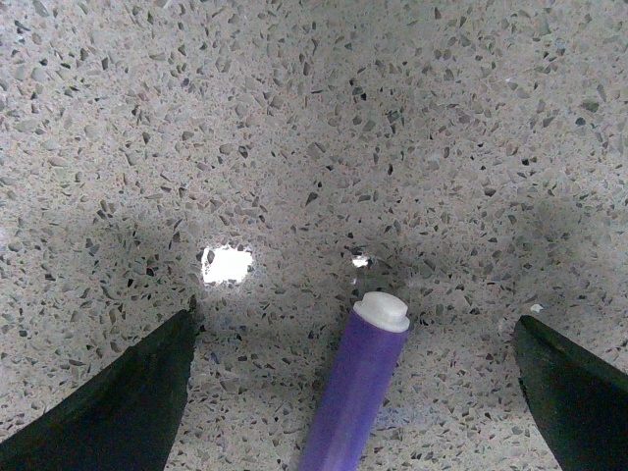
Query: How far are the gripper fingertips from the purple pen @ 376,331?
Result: 9 millimeters
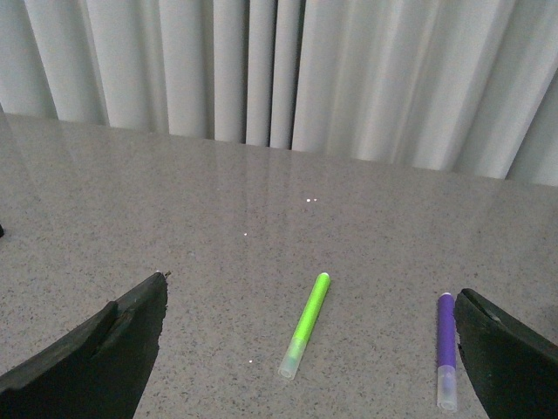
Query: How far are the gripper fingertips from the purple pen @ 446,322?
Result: 320 millimeters
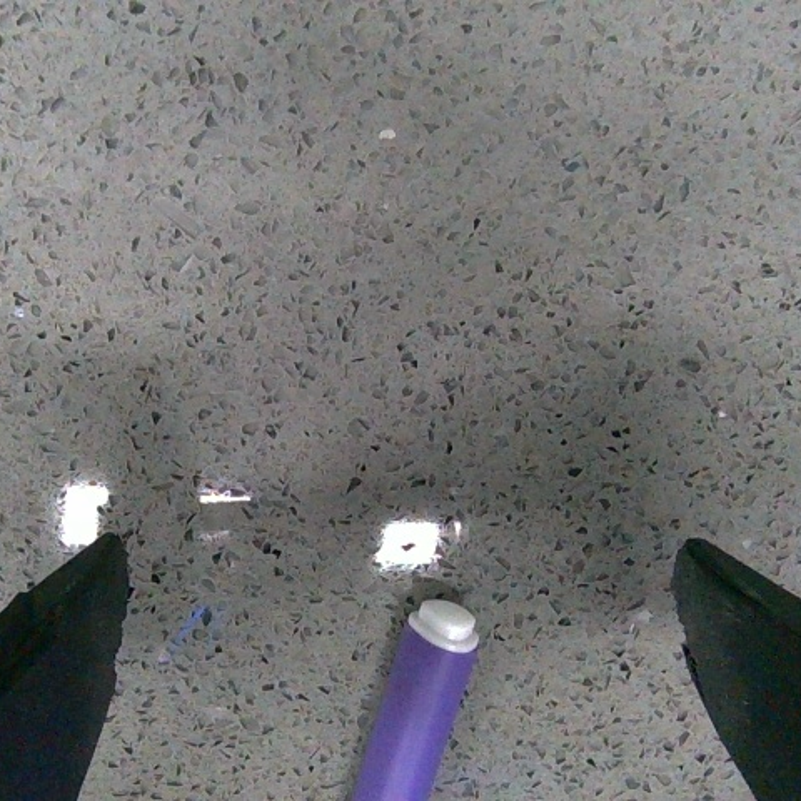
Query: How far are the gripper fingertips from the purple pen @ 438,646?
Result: 37 millimeters
